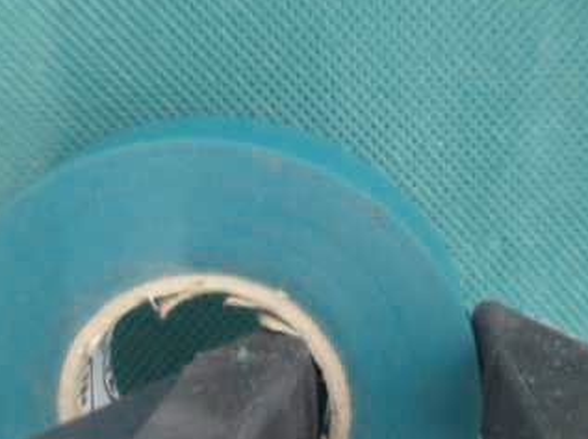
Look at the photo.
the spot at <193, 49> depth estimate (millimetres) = 178
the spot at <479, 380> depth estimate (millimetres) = 145
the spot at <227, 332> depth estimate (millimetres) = 169
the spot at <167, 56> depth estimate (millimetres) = 179
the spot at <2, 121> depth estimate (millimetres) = 182
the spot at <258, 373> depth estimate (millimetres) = 129
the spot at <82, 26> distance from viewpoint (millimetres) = 179
